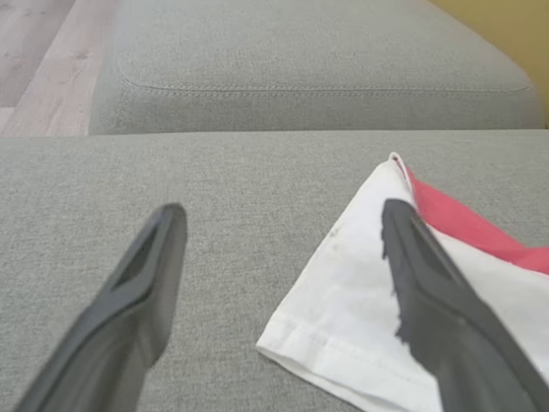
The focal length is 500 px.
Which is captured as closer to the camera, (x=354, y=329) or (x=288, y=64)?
(x=354, y=329)

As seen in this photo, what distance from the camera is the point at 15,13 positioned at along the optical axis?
1.672 meters

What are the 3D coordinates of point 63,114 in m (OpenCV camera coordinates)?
(-0.476, -0.208, 1.110)

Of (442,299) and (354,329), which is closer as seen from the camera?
(442,299)

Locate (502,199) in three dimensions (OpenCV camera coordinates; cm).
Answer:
(14.3, -0.4, 30.8)

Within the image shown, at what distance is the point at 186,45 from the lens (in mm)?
565

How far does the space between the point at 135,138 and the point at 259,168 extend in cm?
10.7

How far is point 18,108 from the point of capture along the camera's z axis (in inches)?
44.47

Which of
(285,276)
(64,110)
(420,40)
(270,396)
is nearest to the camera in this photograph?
(270,396)

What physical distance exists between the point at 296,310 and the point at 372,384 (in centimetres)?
4.2

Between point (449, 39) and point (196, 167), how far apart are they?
0.491 m

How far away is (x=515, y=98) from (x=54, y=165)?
0.543 meters

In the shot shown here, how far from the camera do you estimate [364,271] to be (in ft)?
0.697

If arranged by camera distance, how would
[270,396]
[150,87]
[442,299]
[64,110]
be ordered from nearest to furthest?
[442,299]
[270,396]
[150,87]
[64,110]

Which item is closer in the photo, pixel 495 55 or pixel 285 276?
pixel 285 276

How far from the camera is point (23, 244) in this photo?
0.251 metres

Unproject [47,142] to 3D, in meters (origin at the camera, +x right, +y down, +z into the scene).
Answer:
(-0.165, -0.046, 0.359)

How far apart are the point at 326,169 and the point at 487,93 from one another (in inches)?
14.39

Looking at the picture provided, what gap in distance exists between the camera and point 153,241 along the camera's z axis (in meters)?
0.091

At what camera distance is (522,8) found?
704 mm

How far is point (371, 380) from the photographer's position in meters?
0.192

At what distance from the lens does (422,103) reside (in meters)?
0.572

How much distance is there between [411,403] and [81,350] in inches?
5.71
